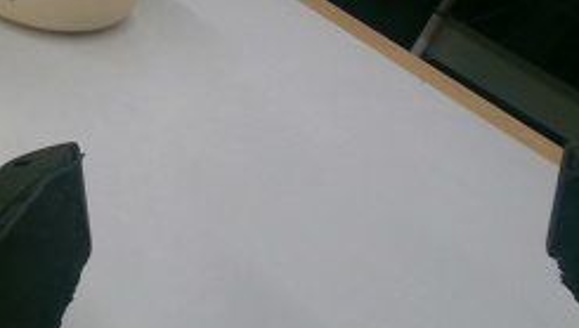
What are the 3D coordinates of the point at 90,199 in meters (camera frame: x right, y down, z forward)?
(-0.081, 0.014, 0.208)

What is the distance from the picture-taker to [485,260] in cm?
28.0

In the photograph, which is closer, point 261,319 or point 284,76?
point 261,319

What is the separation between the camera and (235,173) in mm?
254

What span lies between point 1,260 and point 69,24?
24.4cm

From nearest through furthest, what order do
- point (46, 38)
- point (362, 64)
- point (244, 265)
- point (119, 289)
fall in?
point (119, 289)
point (244, 265)
point (46, 38)
point (362, 64)

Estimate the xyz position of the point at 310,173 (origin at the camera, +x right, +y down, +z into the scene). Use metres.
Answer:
(0.011, 0.005, 0.278)

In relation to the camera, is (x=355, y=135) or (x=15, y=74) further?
(x=355, y=135)

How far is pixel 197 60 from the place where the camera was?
1.051 ft

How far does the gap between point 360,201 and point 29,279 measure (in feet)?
0.714

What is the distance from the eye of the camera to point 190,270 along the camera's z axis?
0.663ft

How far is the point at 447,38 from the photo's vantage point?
68.00 inches

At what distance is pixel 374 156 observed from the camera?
1.033ft

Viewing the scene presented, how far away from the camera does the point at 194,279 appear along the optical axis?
0.656 feet

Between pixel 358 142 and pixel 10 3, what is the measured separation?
8.30 inches

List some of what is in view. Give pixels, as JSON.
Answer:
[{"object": "table", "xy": [362, 29]}]

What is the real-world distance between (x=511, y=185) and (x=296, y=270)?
20.1 centimetres

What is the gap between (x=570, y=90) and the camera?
1.612m
